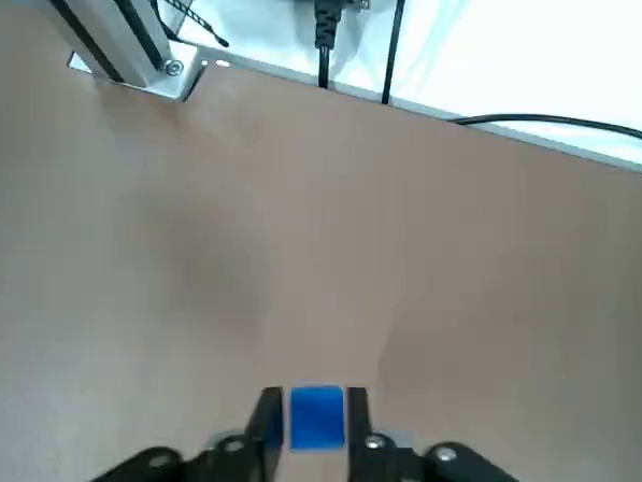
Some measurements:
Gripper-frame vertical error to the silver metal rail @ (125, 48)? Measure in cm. The TCP, moving up or down in the tool frame to center on the silver metal rail @ (125, 48), needs to go 16.4 cm up.
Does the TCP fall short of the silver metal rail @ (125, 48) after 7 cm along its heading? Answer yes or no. yes
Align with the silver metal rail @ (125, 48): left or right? Confirmed: left.
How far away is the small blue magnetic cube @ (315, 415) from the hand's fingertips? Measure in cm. The small blue magnetic cube @ (315, 415) is 0.9 cm away.
